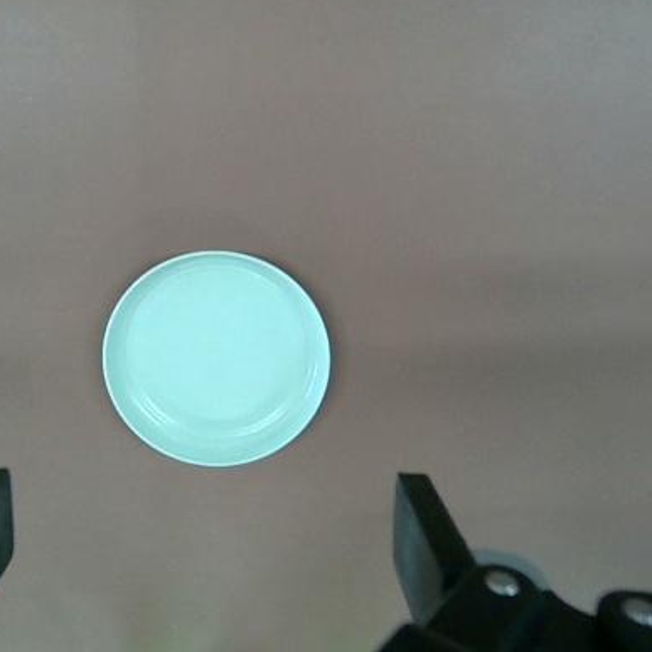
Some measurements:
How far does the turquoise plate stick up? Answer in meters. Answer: 0.020
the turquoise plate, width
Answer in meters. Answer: 0.197
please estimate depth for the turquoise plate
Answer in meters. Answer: 0.587
